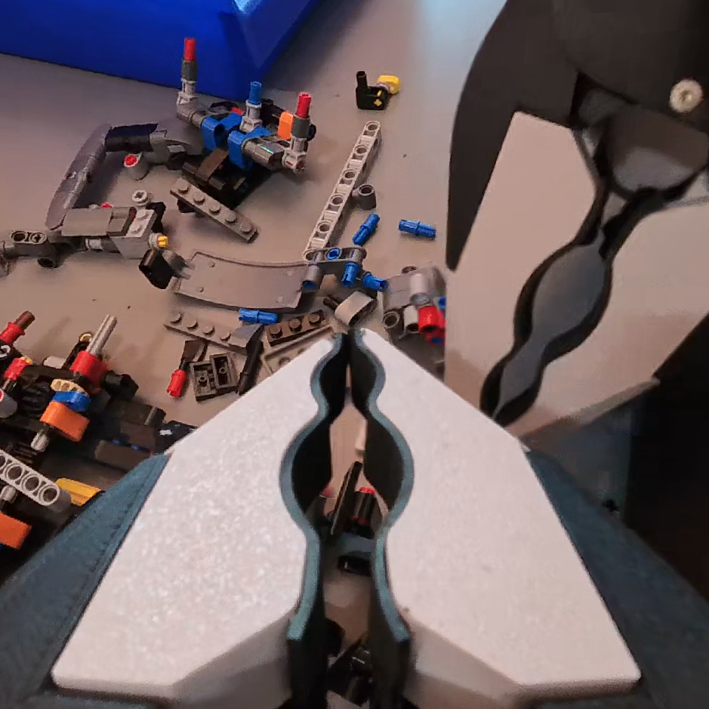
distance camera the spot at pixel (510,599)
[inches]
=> 2.8 inches
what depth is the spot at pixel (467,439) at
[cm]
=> 9.7 centimetres
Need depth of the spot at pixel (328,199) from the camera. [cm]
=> 27.1 centimetres
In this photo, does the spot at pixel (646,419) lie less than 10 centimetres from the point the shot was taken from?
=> no
